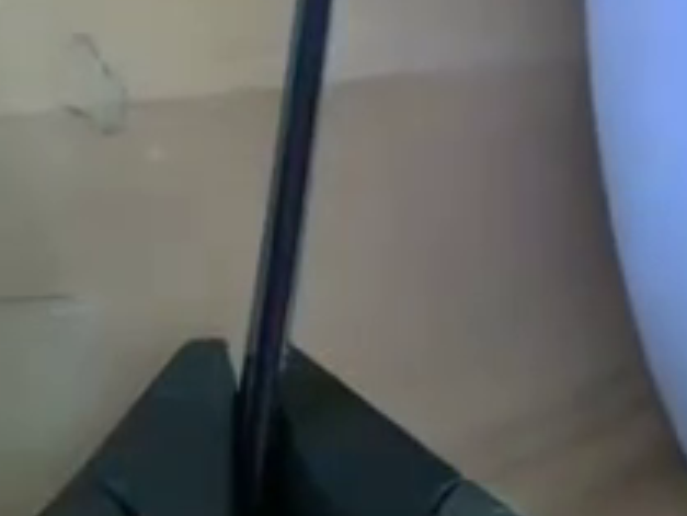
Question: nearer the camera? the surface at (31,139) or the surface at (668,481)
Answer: The surface at (31,139)

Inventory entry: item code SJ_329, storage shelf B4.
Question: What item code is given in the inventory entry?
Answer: The item code is SJ_329.

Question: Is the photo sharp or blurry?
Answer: The photo is blurry, with little fine detail.

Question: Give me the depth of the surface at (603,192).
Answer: 156 millimetres

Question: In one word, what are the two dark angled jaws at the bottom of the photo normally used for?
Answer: Gripping

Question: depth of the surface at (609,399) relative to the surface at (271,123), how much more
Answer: 44 millimetres

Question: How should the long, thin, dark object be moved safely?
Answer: Slowly, without bumping anything nearby.

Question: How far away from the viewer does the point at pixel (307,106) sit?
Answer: 122 millimetres

